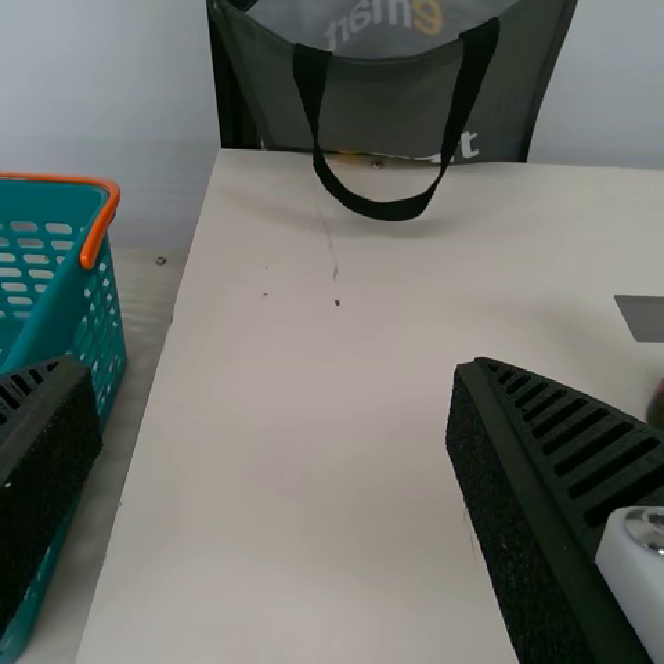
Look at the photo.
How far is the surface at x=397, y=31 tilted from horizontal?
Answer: 74 degrees
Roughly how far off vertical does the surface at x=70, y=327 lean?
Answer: 9 degrees
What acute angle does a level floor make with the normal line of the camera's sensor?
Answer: 49 degrees
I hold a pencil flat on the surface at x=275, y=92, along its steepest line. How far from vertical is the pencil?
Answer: 36 degrees
